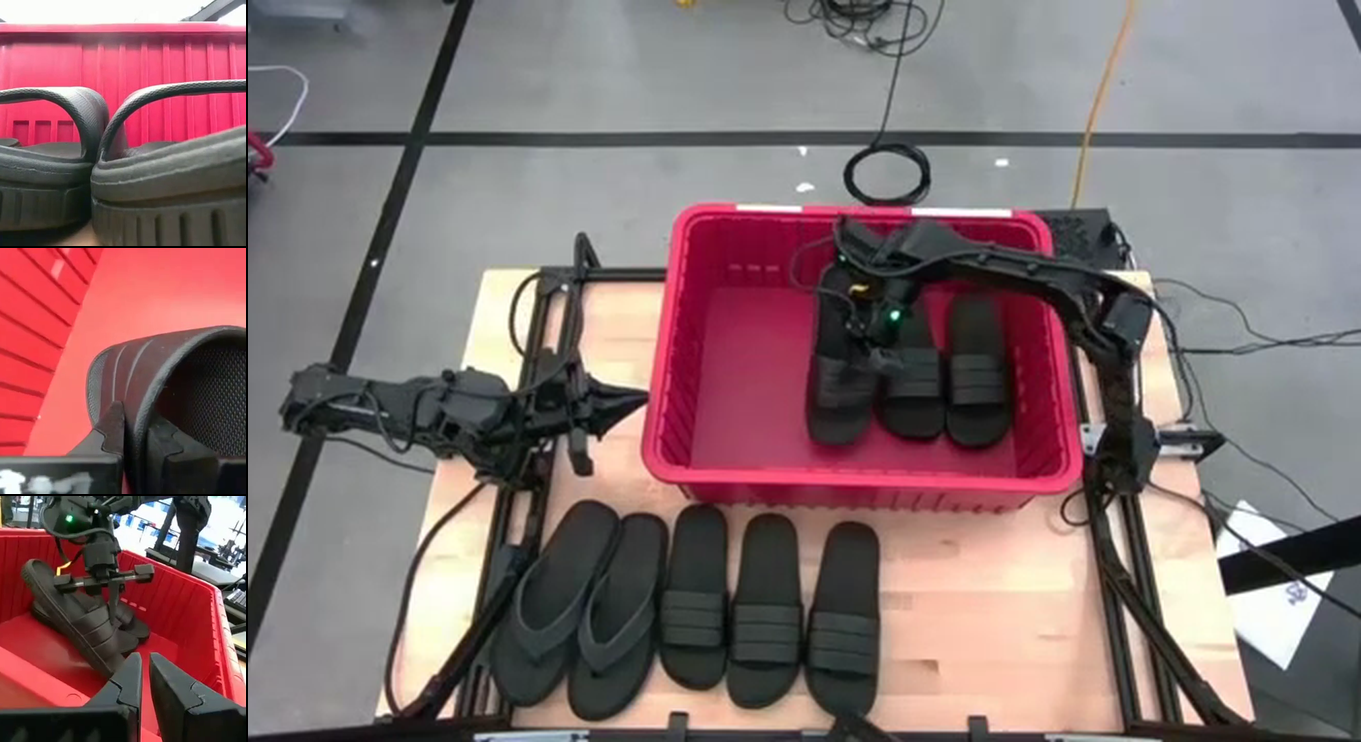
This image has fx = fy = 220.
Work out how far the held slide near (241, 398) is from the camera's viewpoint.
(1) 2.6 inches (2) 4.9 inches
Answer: 2
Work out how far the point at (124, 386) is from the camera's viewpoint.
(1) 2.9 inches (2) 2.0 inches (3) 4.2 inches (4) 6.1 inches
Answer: 3
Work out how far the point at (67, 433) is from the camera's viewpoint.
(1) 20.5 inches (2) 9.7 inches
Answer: 2
